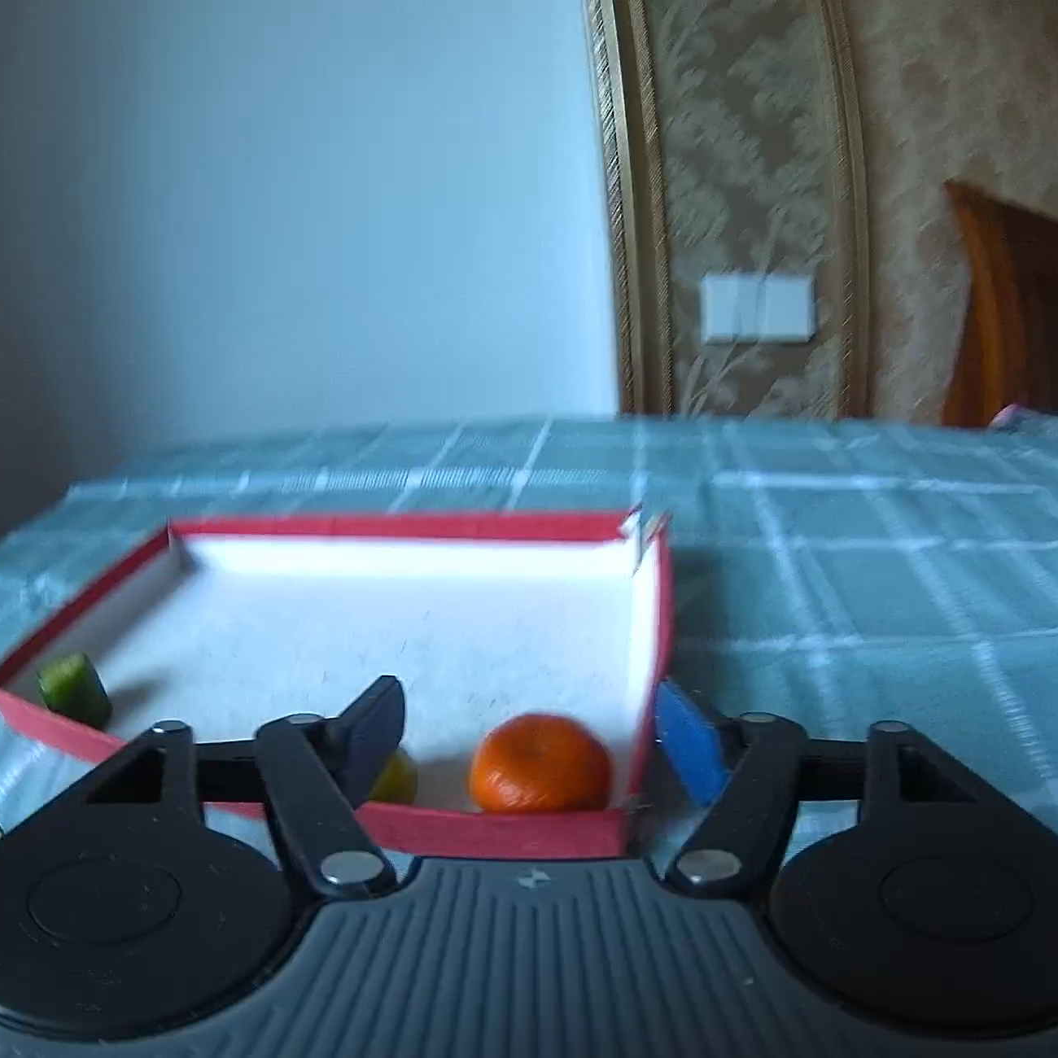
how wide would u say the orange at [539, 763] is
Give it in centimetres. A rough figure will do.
4 centimeters
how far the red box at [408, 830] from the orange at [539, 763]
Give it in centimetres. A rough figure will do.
4 centimeters
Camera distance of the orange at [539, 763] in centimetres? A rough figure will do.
17 centimeters
